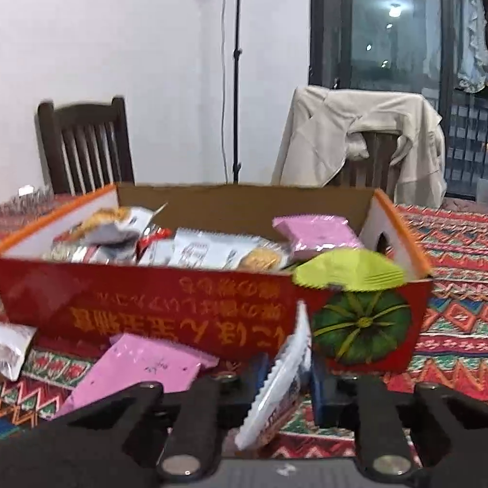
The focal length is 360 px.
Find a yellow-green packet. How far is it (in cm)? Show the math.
Pixel: (350, 270)
Endpoints: (294, 270), (404, 270)
Size in the image = 404 - 294 = 110 px
Physical size ~ 5.9 cm
Depth = focal length * physical size / size in the image = 360 * 5.9 / 110 = 19.3 cm
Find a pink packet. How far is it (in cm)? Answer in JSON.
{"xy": [138, 371], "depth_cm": 18.8}
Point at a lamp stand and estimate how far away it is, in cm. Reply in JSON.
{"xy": [236, 72], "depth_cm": 148.9}
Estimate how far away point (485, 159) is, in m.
3.306
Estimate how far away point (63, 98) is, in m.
0.772
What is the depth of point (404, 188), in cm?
106.4
